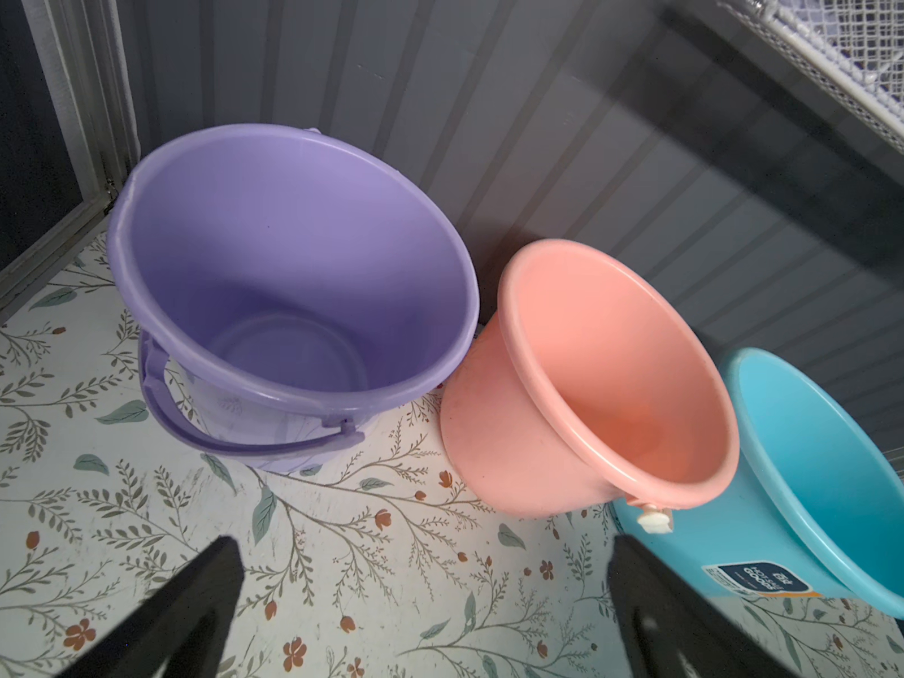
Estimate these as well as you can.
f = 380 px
[request] Suppose someone pokes the purple bucket seen at column 291, row 264 so it slides right in the picture; does it go away from the centre or toward the centre of the frame?
[reply] Toward the centre.
[request] Which way, right or left, should you tell someone standing behind the camera and facing the same way to turn so the pink bucket seen at column 615, row 374 is straight ahead?
[reply] Right.
